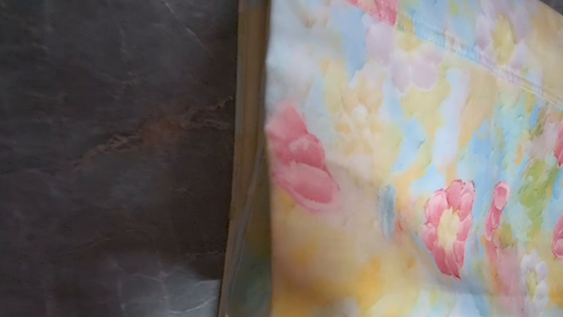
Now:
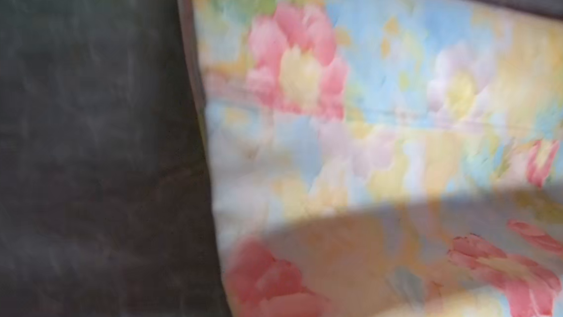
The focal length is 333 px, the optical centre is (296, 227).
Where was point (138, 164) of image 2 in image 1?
[62, 133]
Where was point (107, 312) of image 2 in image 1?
[31, 300]
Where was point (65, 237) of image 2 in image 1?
out of view
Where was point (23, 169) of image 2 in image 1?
out of view
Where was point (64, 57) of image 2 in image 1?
out of view
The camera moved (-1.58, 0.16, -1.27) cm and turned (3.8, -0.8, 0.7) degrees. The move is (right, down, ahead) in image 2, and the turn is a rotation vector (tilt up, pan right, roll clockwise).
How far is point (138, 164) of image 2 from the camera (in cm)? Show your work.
Same point in image 1: (62, 133)
Lens distortion: small, but non-square pixels can throw off triangulation
Depth ≈ 12.3 cm
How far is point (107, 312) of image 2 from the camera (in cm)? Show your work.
Same point in image 1: (31, 300)
Lens distortion: small
Corrected for the turn = (31, 300) rotated by (-3.8, 0.8, -0.7) degrees = (35, 326)
Disparity in x = 35 - 107 = -72 px
Pixels from centre = 35 - 296 = -261 px
Depth = (focal length · move right - pixels from centre · move ahead) / disparity = (333 · (-1.58) - (-261) · (-1.27)) / (-72) = (-526.14 - 331.47) / (-72) = -857.61 / (-72) = 11.9 cm
